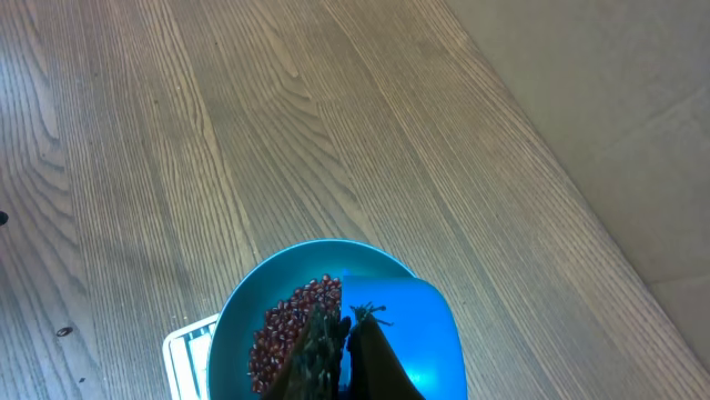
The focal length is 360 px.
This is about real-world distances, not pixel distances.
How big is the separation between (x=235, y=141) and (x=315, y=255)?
0.655 feet

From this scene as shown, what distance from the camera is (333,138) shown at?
43.0 centimetres

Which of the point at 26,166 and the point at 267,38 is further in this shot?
the point at 267,38

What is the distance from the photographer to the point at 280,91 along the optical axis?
449 millimetres

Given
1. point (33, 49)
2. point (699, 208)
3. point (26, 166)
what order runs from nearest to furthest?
point (699, 208), point (26, 166), point (33, 49)

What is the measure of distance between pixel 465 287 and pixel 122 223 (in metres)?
0.362

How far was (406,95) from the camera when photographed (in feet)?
1.520

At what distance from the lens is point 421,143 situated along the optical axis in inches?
17.18

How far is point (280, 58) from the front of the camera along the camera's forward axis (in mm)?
470

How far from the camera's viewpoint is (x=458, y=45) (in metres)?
0.505

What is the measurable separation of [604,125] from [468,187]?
15.2cm

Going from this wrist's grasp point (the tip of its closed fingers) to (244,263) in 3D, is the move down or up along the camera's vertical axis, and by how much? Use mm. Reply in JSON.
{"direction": "down", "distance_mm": 32}

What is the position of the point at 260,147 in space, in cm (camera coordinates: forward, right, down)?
(41.7, -10.6, -5.9)

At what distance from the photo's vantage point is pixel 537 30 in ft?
1.347

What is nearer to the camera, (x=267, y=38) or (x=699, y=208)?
(x=699, y=208)

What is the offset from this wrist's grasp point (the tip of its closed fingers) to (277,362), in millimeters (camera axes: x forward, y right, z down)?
(196, -60, 99)

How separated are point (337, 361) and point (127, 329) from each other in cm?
35.1

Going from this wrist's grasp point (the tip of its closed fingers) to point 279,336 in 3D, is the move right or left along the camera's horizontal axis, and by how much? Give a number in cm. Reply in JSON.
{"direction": "left", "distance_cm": 6.1}

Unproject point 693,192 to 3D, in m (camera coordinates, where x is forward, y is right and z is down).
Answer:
(0.321, 0.308, -0.005)

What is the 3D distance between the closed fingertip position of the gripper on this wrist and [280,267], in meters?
0.200

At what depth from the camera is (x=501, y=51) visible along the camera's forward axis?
1.543ft

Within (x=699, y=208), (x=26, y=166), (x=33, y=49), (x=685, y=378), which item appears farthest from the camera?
(x=33, y=49)

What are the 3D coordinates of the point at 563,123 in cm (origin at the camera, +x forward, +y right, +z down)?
(42.2, 24.9, -8.8)

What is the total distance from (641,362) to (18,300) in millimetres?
611

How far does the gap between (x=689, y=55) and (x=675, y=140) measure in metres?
0.073

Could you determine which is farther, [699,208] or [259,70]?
[259,70]

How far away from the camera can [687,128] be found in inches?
12.19
